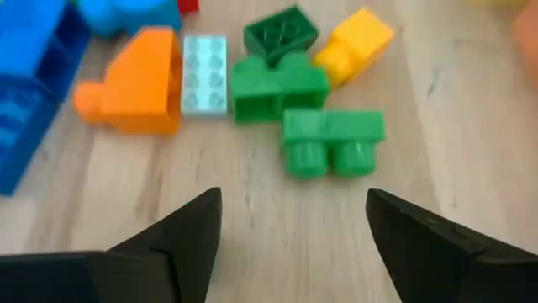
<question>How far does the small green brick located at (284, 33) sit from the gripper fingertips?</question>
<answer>13.8 centimeters.</answer>
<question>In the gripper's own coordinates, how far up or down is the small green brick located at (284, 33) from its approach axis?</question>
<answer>Up by 6.8 centimeters.</answer>
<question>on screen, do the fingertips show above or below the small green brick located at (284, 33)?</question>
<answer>Below.</answer>
